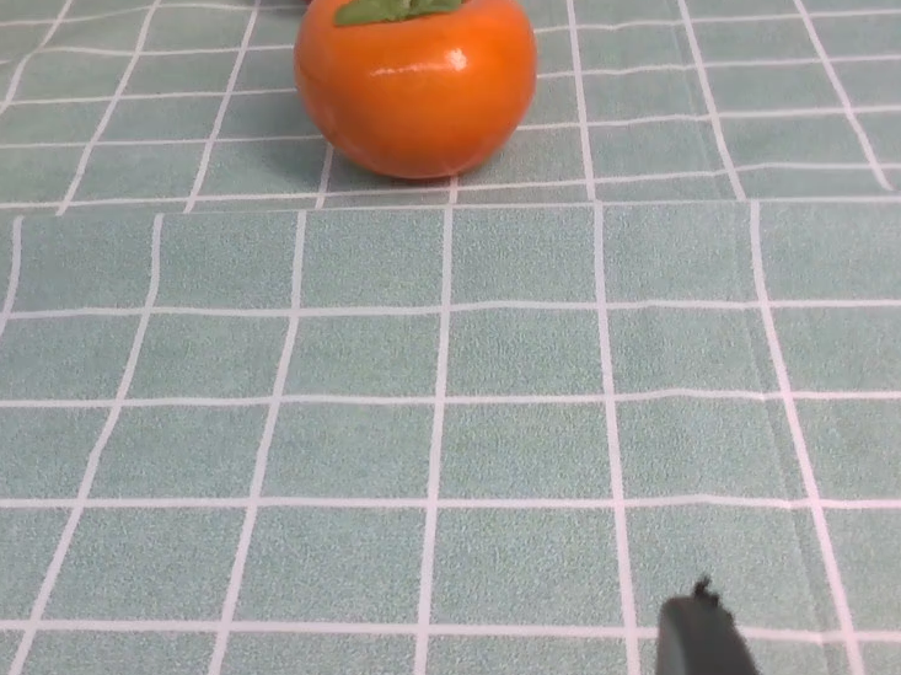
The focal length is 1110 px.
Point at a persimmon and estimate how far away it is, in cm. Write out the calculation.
Location: (414, 74)
Opposite edges: (303, 17), (521, 120)
Size in the image = √((521 − 303)² + (120 − 17)²) = 241 px
True size ≈ 8.3 cm
Depth = focal length × true size / size in the image = 1110 × 8.3 / 241 = 38.2 cm
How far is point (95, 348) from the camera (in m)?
0.348
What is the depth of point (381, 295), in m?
0.350
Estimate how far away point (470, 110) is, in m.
0.368
